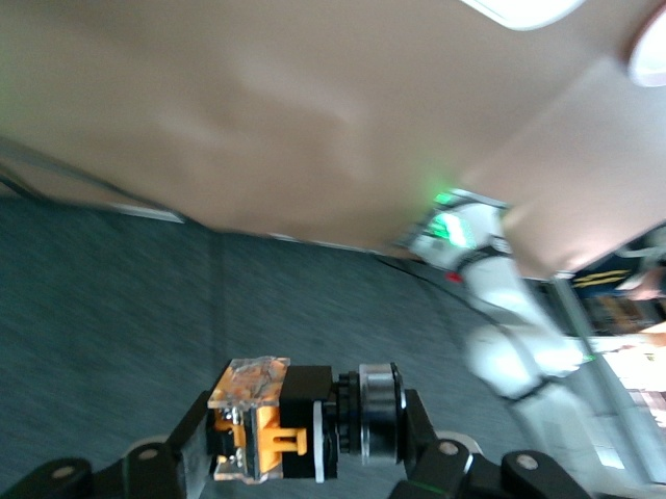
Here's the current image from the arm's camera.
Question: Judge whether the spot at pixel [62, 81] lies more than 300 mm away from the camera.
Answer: yes

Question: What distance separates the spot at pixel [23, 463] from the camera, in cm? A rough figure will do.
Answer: 56 cm

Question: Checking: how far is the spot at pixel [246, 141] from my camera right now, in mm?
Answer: 676 mm

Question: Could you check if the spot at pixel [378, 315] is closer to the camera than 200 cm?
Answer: yes

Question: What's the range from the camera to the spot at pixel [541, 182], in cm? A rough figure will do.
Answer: 93 cm

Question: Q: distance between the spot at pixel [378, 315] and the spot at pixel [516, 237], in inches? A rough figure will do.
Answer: 19 in

